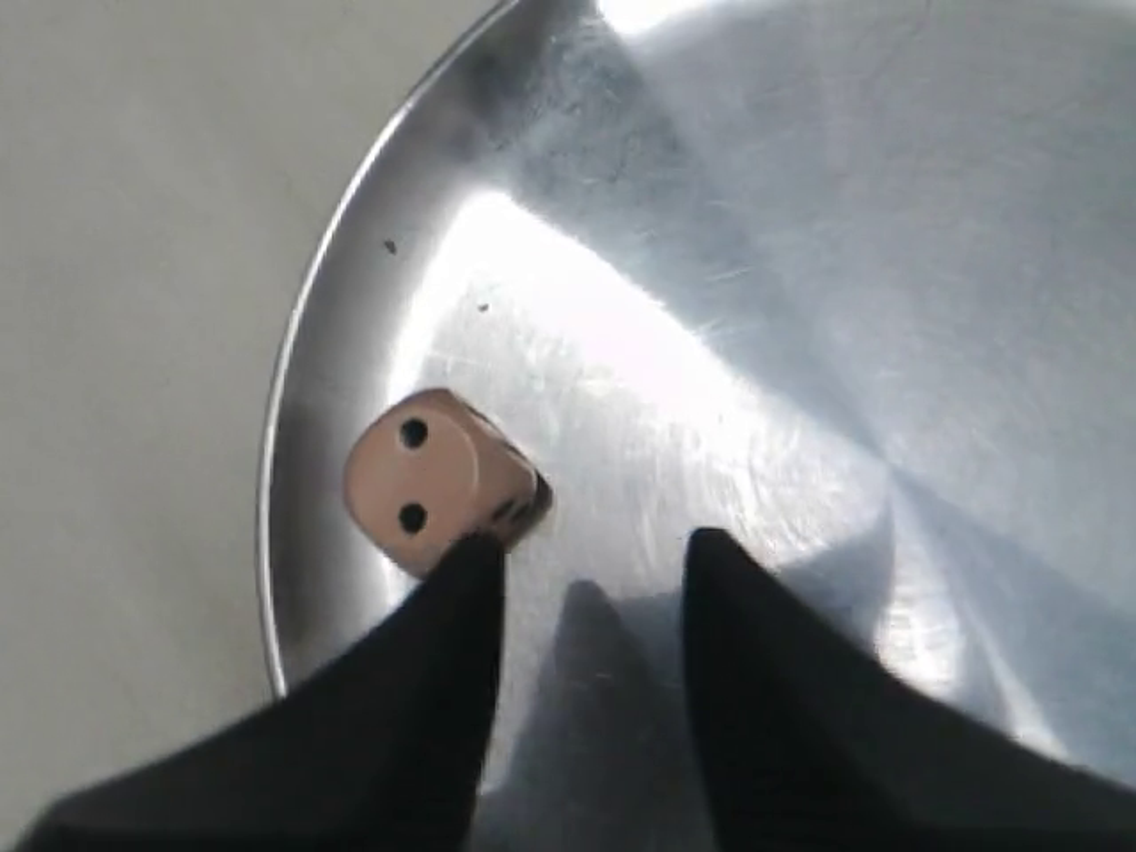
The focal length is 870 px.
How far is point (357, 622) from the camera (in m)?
0.18
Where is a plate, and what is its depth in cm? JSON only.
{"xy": [778, 267], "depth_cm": 18.4}
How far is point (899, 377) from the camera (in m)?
0.17
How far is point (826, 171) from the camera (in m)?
0.19
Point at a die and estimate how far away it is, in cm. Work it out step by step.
Position in the image: (432, 478)
Edge pixels: (379, 548), (497, 430)
Apparent size = sqrt((497 - 379)**2 + (548 - 430)**2) = 167 px
Real size ~ 3.3 cm
Distance = focal length * real size / apparent size = 870 * 3.3 / 167 = 17.2 cm
